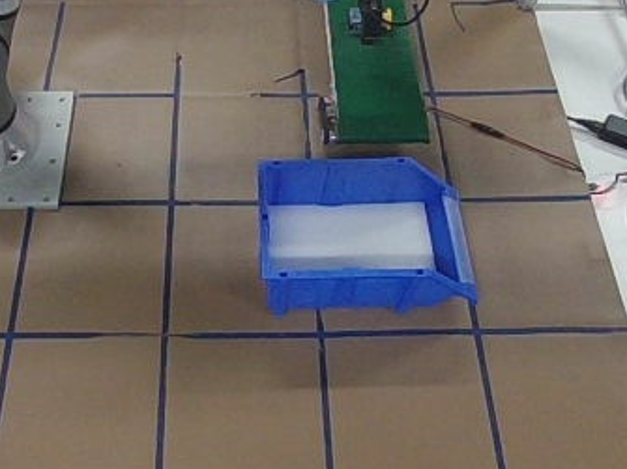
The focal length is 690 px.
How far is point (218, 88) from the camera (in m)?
1.31
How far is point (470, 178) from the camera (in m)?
1.20
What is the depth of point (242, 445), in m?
0.98
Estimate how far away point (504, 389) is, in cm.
101.5
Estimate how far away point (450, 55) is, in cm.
134.5
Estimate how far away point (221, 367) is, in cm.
103.7
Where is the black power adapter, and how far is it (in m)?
(624, 129), 1.327 m
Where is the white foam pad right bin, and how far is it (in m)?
(304, 236), 1.114 m
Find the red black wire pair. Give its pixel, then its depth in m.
(491, 133), 1.246 m
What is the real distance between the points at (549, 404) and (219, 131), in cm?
69.8
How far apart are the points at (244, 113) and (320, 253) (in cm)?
33.7
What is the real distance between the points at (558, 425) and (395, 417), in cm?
23.0
